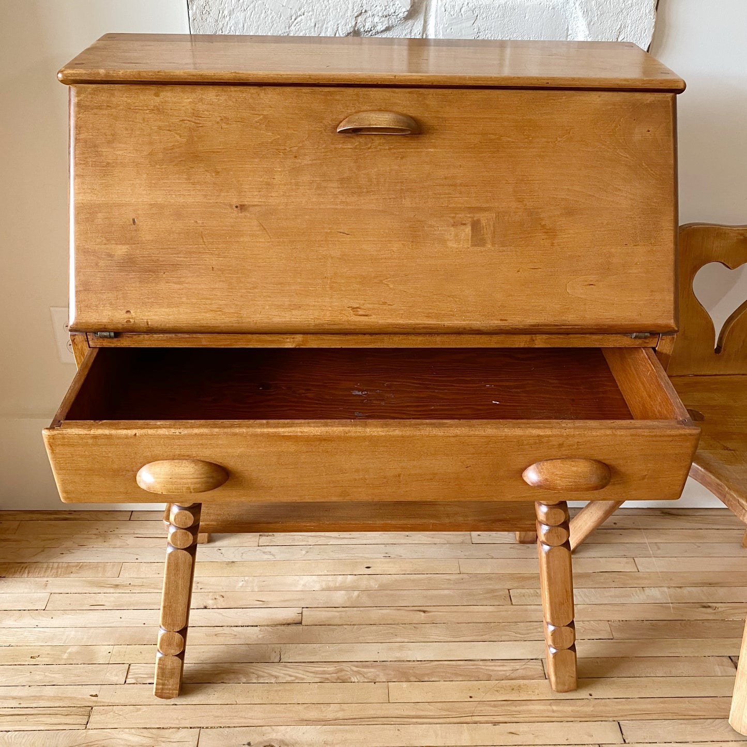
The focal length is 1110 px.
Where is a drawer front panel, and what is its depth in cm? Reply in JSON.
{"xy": [372, 461], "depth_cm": 132.4}
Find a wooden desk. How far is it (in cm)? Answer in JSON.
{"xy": [372, 290], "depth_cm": 137.8}
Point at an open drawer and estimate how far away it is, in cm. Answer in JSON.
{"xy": [376, 424], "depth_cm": 130.7}
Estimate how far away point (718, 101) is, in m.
1.692
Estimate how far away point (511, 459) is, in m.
1.328
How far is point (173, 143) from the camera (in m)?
1.349
